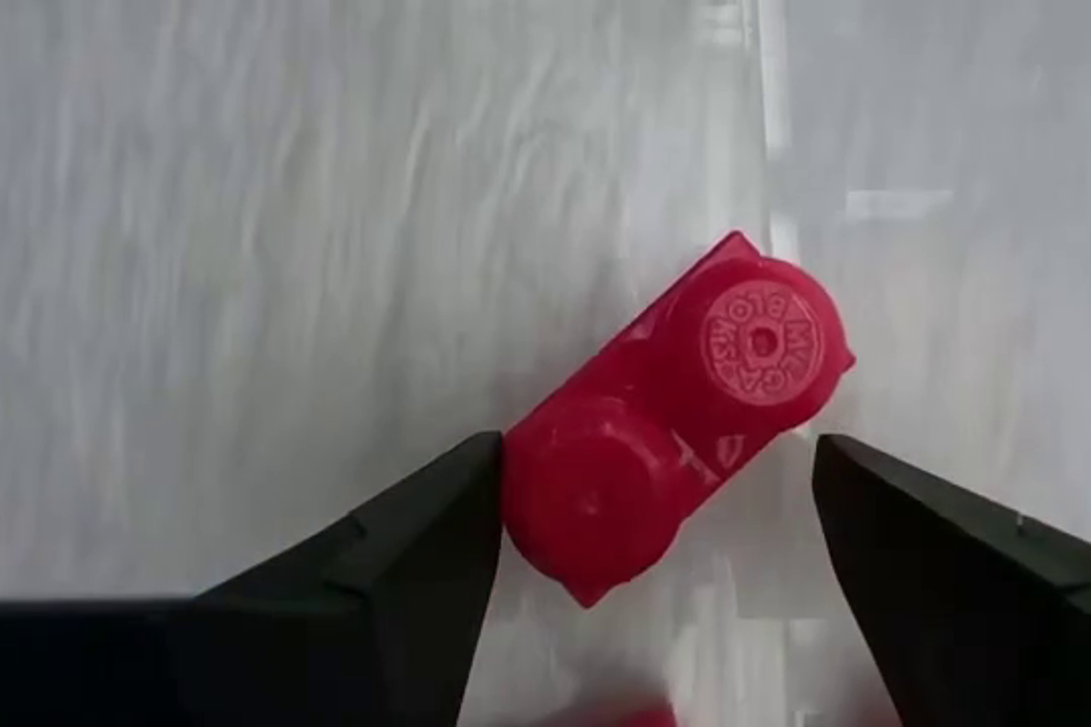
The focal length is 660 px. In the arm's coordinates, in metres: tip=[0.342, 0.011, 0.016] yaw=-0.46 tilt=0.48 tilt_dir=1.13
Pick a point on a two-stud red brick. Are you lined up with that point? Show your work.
Two-stud red brick: pixel (669, 421)
Spot straight below the gripper: (658, 475)
Error right in the image: about 0.001 m
Error up in the image: about 0.008 m
Image right, in the arm's axes = (cos(yaw), sin(yaw)) = (cos(-0.46), sin(-0.46)) = (0.896, -0.444)
Image up, in the arm's axes = (-sin(yaw), cos(yaw)) = (0.444, 0.896)
Move = error right * image right + error up * image up = 0.001 * (0.896, -0.444) + 0.008 * (0.444, 0.896) = (0.004, 0.007) m
Target = tip + move = (0.342, 0.011) + (0.004, 0.007) = (0.346, 0.018) m
Distance to move = sqrt(0.004^2 + 0.007^2) = 0.008 m
Lined up (within 0.02 m)? 0.008 < 0.02, so yes
